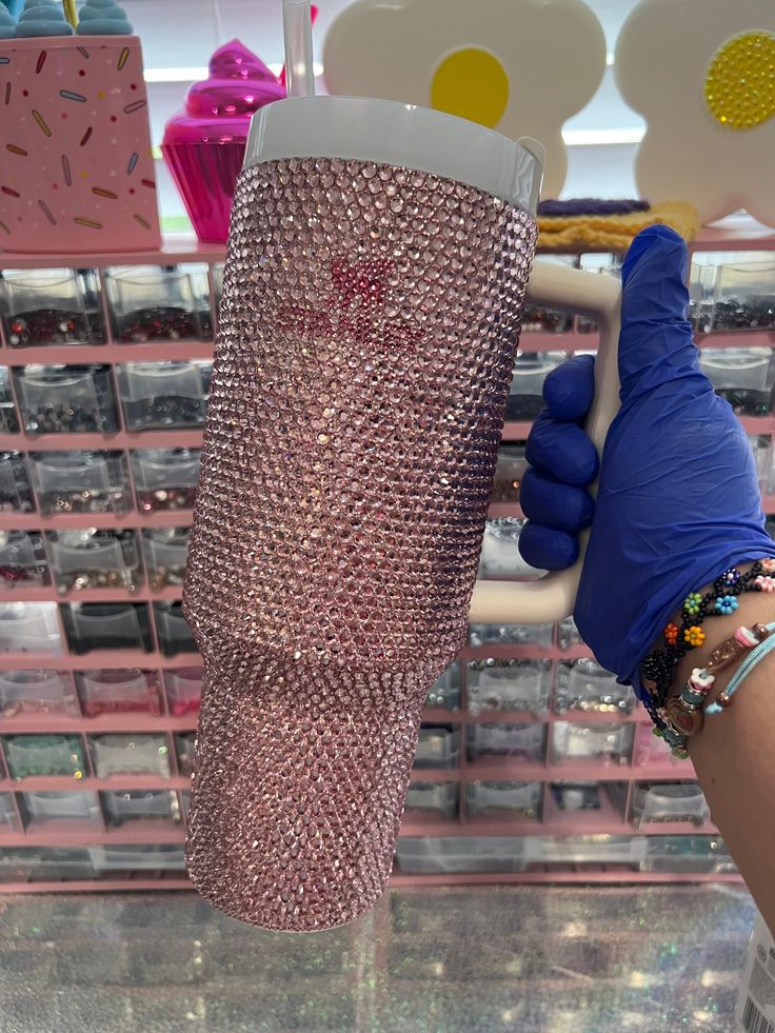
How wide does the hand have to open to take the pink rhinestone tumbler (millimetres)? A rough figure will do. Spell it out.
eighty-six millimetres
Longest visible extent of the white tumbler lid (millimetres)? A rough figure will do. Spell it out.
eighty-five millimetres
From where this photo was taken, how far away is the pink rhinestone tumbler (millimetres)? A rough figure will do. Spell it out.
two hundred ninety-five millimetres
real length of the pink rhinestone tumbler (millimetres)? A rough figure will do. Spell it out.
two hundred fifty-two millimetres
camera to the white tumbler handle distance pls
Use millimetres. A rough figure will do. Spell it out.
four hundred one millimetres
